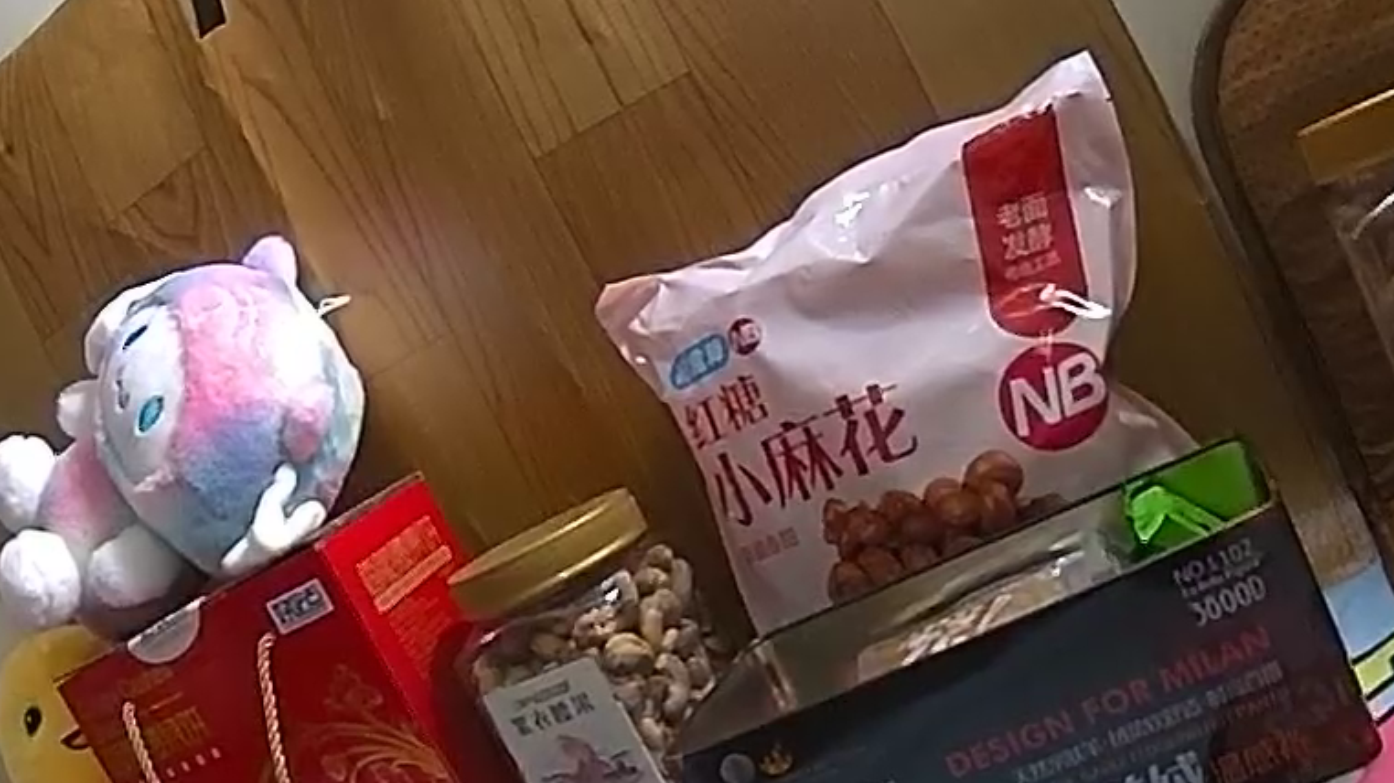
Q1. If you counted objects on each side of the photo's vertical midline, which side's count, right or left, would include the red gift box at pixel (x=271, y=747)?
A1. Left.

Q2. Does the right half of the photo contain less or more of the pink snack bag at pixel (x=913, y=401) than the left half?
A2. More.

